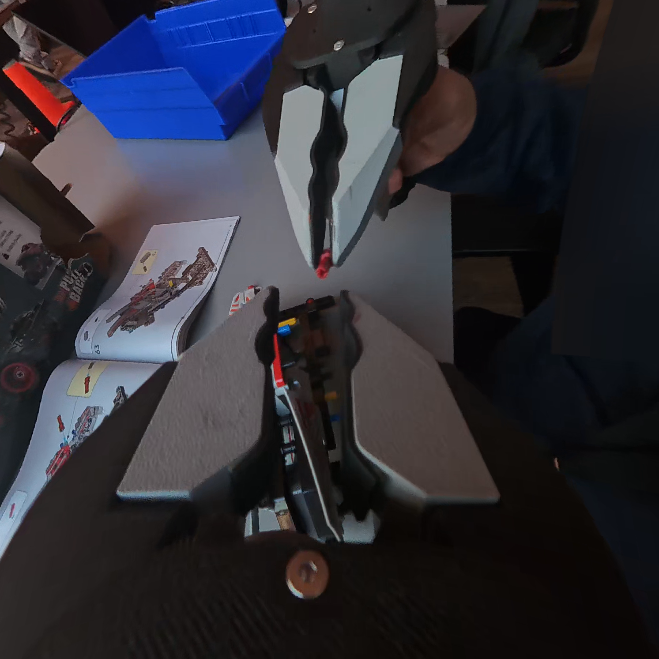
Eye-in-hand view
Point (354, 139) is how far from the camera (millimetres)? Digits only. 161
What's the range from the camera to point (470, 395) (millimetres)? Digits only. 87
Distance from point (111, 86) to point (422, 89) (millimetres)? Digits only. 537
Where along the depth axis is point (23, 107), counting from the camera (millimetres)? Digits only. 1800
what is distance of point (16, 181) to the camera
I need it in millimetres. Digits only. 353
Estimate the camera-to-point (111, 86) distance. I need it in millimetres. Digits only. 488
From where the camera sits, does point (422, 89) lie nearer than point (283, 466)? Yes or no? Yes
